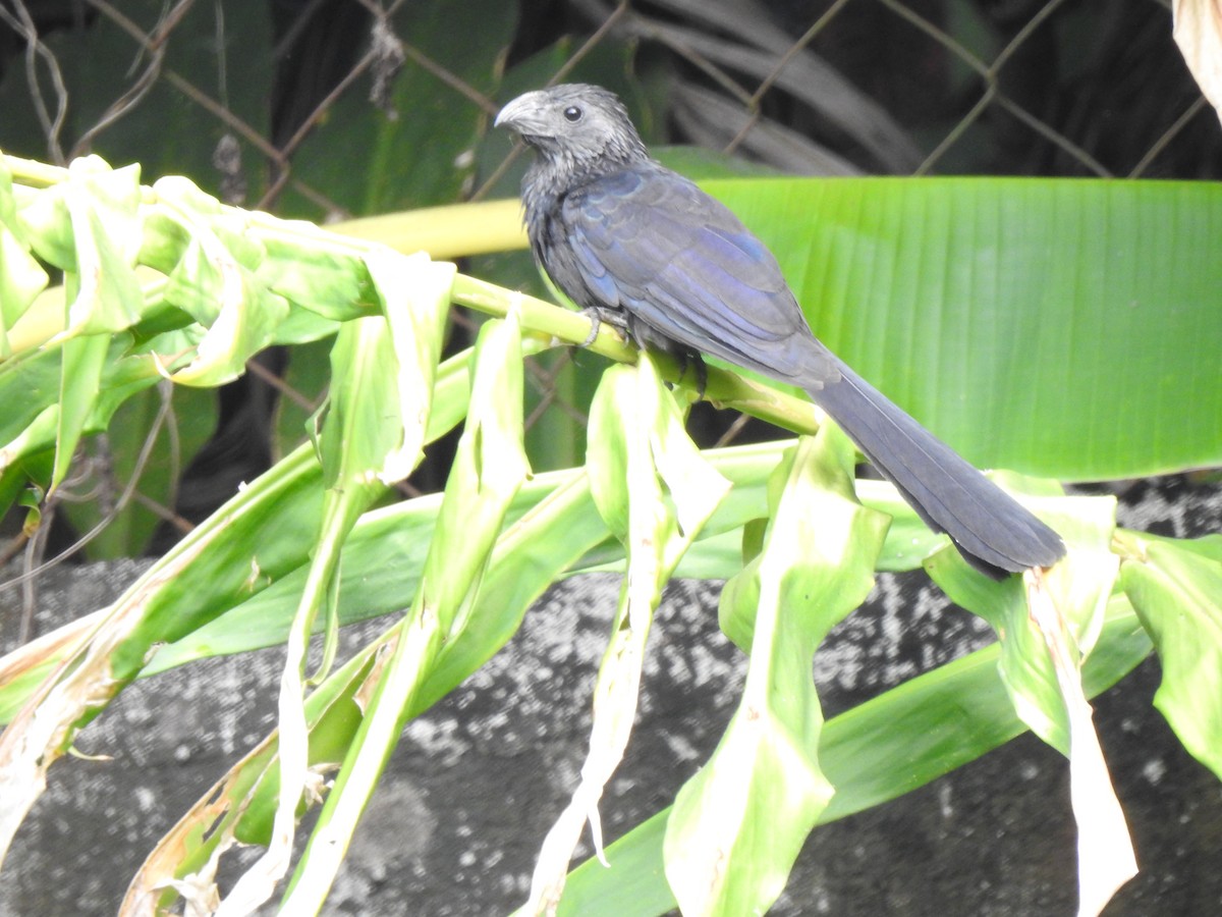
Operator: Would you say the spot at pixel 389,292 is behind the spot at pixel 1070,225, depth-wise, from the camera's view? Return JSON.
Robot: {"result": false}
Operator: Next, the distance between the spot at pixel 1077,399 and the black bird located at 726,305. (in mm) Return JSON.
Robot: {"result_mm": 179}
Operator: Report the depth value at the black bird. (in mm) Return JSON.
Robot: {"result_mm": 783}
